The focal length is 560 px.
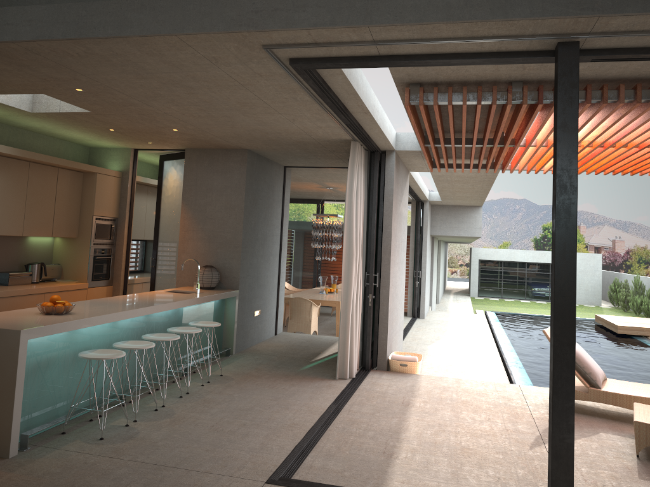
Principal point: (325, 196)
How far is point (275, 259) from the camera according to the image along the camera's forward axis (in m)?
9.61

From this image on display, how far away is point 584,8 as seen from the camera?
3.07 m

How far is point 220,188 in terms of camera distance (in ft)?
27.1

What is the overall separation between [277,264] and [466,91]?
6.03 m

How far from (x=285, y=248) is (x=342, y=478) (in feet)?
20.7

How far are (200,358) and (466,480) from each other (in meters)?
4.17

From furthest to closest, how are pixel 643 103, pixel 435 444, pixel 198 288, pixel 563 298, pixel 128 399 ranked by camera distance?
pixel 198 288 → pixel 128 399 → pixel 435 444 → pixel 643 103 → pixel 563 298

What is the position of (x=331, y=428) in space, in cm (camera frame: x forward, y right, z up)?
(505, 5, -209)

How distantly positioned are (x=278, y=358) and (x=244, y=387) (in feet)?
5.38

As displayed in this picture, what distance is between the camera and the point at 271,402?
18.6 feet

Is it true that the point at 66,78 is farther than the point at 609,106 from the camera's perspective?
Yes

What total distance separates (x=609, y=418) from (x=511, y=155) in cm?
296

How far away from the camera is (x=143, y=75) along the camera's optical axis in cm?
465

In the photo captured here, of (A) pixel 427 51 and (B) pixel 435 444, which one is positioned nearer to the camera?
(A) pixel 427 51

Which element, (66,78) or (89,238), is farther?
(89,238)

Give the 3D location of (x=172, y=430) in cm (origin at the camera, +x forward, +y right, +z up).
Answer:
(473, -129, -198)

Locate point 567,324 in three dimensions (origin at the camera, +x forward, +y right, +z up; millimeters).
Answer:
(3307, 1431, -758)

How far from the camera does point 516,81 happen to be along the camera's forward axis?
4.31 meters

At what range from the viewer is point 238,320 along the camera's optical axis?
317 inches

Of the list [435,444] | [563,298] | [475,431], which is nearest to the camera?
[563,298]

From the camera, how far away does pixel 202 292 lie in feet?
24.6

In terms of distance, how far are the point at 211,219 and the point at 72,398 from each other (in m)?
3.70

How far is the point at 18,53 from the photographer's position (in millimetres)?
4237
